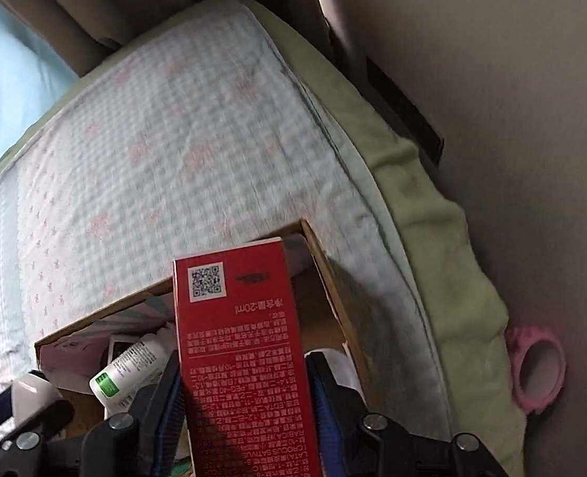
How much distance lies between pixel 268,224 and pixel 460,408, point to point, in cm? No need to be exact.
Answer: roughly 26 centimeters
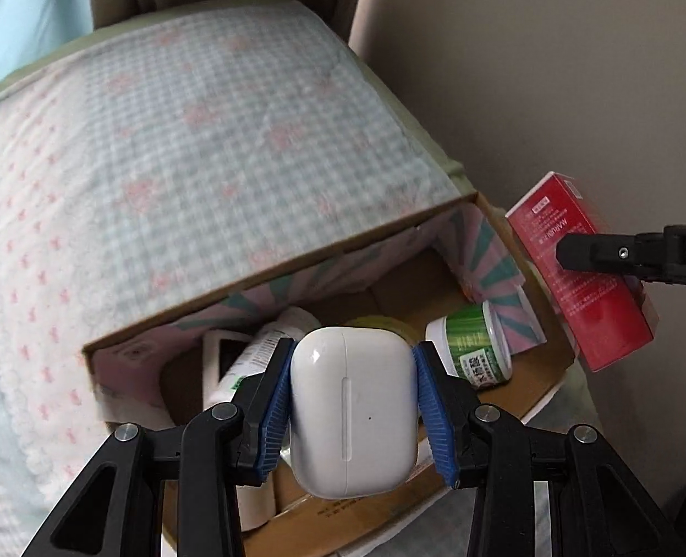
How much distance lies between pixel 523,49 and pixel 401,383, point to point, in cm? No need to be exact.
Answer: roughly 52 centimeters
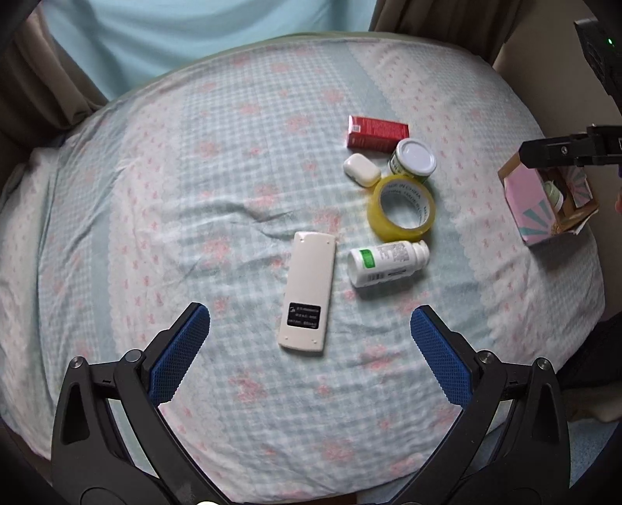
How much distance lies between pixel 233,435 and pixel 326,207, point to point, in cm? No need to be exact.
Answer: roughly 36 centimeters
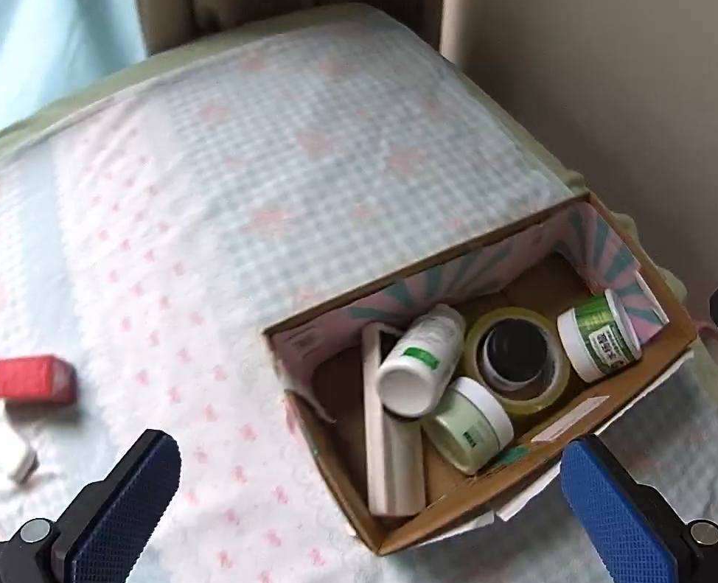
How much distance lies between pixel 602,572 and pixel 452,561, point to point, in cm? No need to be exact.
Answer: roughly 14 centimeters
